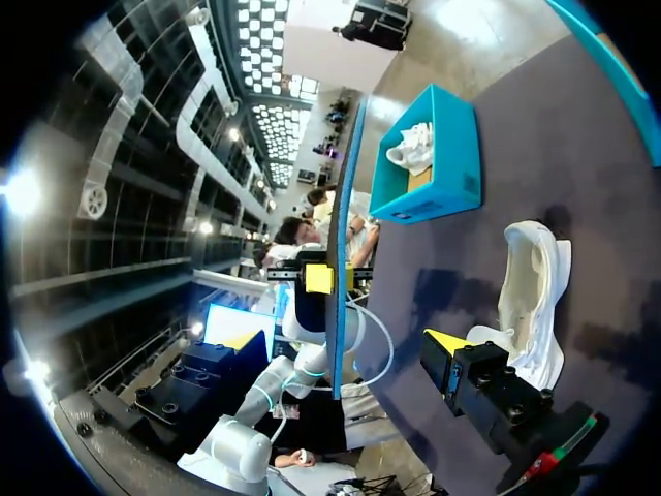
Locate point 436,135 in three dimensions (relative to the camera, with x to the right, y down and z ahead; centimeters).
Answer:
(18.7, -24.3, 37.2)

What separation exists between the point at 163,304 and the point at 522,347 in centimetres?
694.2

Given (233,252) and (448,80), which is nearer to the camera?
(448,80)

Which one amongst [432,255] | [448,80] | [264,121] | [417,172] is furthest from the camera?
[264,121]

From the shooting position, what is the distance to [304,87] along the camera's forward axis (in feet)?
17.773

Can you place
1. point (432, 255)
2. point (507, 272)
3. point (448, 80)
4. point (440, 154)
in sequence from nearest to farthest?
point (507, 272) → point (440, 154) → point (432, 255) → point (448, 80)

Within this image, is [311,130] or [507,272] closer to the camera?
[507,272]

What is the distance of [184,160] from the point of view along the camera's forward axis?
415.1 centimetres

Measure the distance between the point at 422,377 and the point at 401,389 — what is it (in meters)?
0.120

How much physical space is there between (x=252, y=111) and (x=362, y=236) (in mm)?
7712

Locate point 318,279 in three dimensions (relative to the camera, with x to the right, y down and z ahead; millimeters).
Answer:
(-25, 23, 199)

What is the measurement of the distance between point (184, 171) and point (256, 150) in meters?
3.567

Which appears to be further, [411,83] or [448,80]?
[411,83]

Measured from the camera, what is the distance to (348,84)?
471.1cm

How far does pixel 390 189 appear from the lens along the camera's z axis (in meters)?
0.736

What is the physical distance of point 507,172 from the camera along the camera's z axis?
0.325 metres

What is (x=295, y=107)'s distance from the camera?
6285mm

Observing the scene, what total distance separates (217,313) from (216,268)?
20.491 ft

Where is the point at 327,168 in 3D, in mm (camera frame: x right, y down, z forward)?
(-638, -3128, 7558)

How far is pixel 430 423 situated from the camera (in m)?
0.381

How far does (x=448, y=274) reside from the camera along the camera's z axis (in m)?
0.482

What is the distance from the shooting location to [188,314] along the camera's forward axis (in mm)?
5564

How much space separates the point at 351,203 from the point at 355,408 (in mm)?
1833
